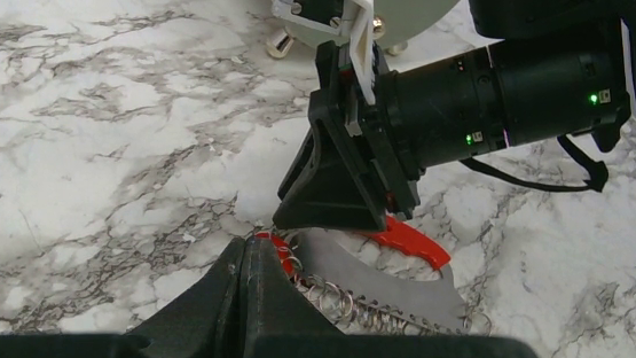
fingertip-to-red clip @ (400,238) lateral offset: 11 cm to the right.
forward distance from the gripper tips along the gripper's axis to the red clip @ (400,238): 14 cm.
